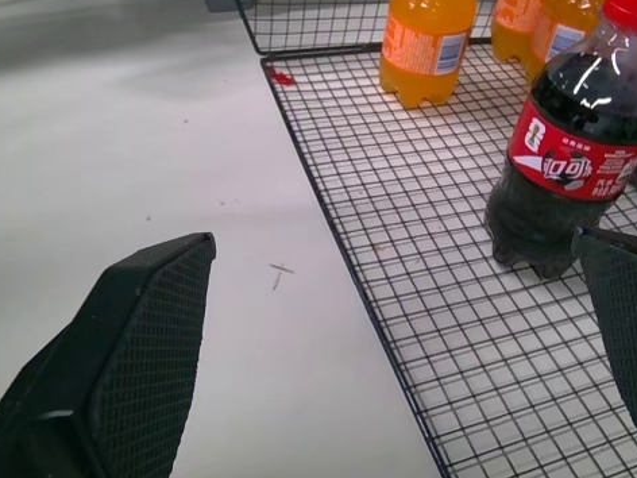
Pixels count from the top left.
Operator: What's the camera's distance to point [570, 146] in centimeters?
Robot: about 23.2 cm
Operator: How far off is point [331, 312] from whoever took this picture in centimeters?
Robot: about 27.2 cm
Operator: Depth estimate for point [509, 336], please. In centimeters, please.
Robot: about 27.2 cm
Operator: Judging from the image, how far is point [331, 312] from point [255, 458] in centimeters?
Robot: about 8.0 cm
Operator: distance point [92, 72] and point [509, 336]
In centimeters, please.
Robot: about 34.6 cm
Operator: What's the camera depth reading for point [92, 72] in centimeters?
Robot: about 40.2 cm
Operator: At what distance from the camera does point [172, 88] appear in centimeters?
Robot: about 39.6 cm
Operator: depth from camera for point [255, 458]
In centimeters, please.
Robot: about 22.1 cm
